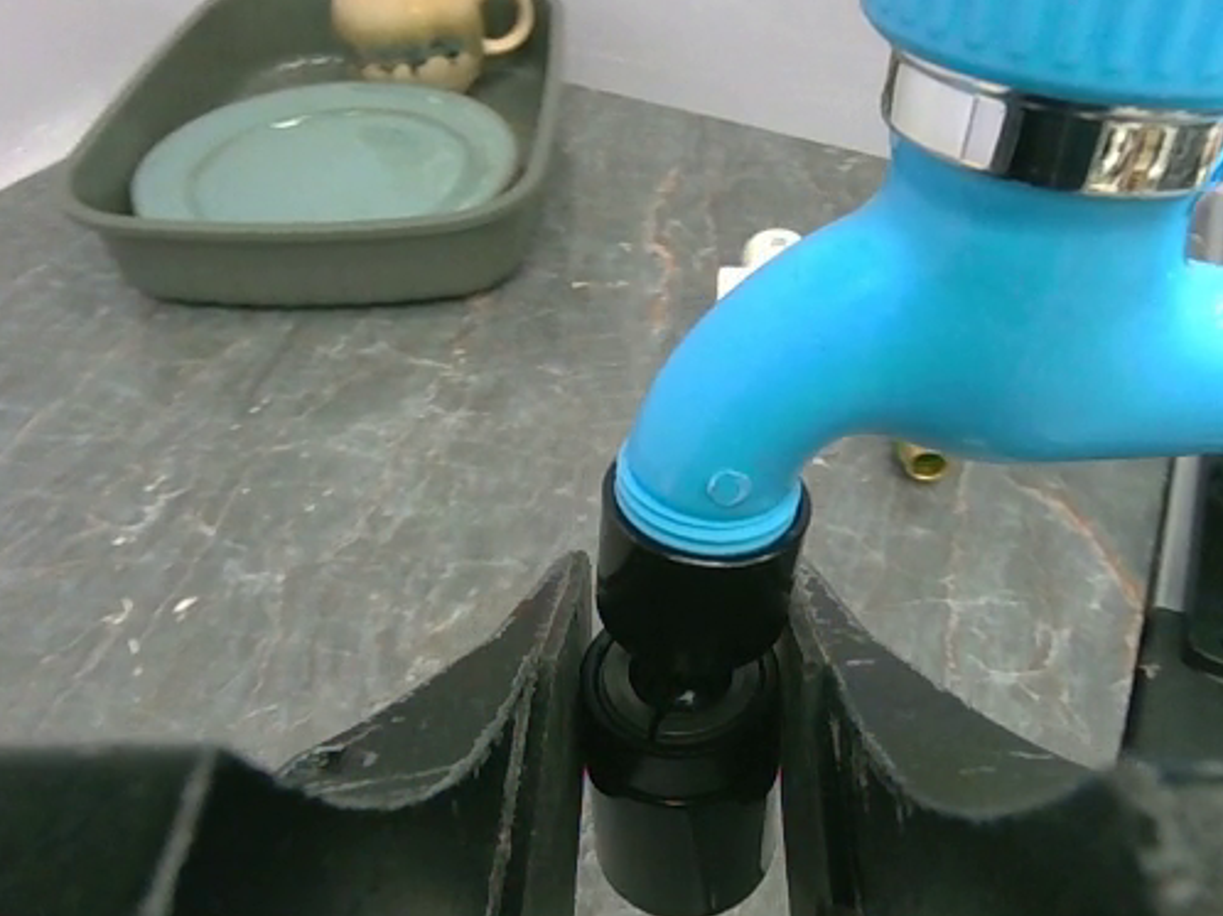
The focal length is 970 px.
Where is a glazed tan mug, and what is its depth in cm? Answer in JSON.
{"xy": [403, 3], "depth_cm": 62.0}
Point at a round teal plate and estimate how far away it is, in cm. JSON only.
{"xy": [322, 151], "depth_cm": 59.9}
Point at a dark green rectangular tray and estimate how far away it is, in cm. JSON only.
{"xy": [261, 38], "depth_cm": 70.0}
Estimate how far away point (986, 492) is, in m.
0.441
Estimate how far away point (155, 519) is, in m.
0.413
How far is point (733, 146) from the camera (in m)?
0.672
